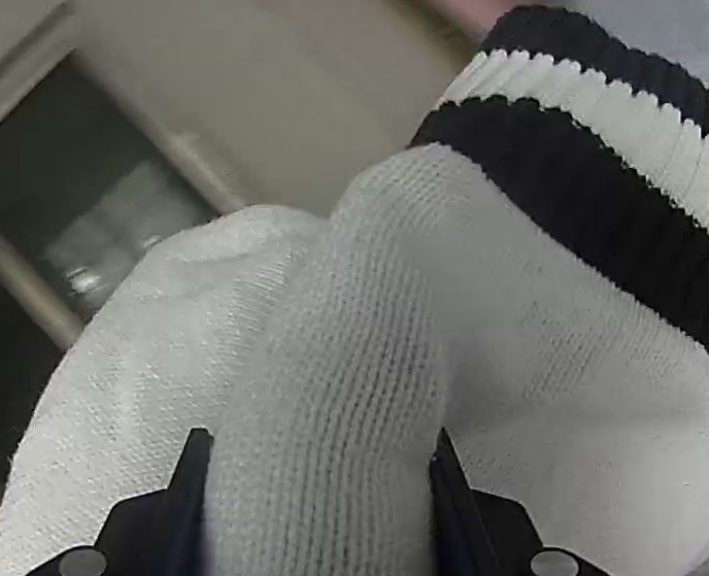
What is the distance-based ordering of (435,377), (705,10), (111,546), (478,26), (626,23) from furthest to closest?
(478,26) > (626,23) > (705,10) > (435,377) > (111,546)

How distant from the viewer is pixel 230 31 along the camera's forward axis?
56.16 inches

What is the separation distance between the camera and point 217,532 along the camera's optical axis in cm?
9.7

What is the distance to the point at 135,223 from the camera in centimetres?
152.2

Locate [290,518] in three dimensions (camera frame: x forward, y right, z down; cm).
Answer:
(9.7, -1.0, 3.7)

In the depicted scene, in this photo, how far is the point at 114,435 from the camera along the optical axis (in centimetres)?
14.4

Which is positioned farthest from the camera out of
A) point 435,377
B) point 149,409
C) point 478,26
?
point 478,26

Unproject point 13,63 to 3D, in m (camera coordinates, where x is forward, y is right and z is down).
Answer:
(1.355, -0.848, -0.567)

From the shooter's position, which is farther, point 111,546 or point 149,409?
point 149,409

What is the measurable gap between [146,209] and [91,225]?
0.494 ft

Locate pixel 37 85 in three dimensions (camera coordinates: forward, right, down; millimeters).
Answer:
(1417, -804, -521)

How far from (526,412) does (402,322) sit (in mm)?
41

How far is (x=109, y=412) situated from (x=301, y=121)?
1398 mm

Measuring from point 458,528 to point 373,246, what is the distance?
63 mm

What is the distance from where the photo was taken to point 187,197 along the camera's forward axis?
1538 mm

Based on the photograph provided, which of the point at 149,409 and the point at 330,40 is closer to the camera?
the point at 149,409

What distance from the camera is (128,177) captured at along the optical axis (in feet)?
4.948

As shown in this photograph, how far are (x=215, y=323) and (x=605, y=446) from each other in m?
0.103

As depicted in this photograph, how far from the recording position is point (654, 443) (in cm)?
14.4

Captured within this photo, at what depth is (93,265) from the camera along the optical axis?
151.1 centimetres

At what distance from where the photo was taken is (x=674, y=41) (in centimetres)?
69.3

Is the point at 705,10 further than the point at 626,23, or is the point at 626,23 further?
the point at 626,23

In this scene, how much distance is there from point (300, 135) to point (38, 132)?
678 millimetres
